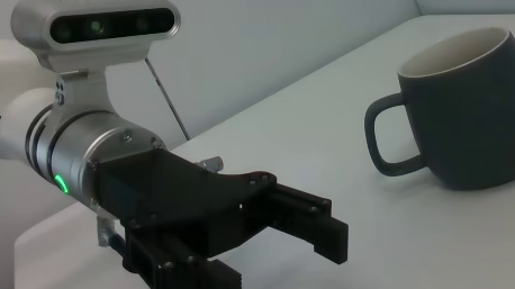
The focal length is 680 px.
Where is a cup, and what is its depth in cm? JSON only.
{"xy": [472, 98], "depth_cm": 44.2}
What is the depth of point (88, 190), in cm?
39.4
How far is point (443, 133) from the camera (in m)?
0.457
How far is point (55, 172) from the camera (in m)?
0.417
